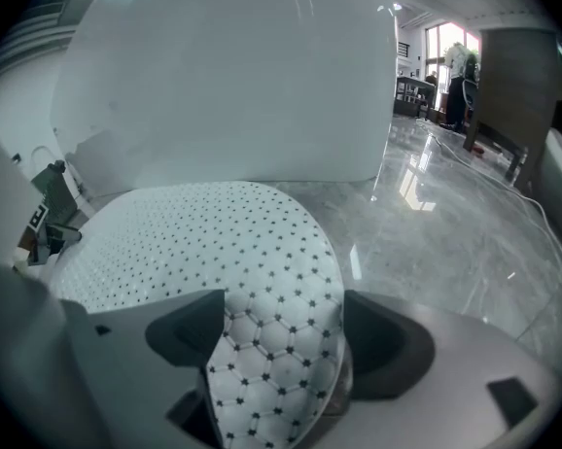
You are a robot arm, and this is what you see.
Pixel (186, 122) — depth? About 20.2 centimeters
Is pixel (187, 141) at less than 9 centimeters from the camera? No
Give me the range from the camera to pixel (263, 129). About 20.8 centimeters
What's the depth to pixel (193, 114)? About 19.2 centimeters
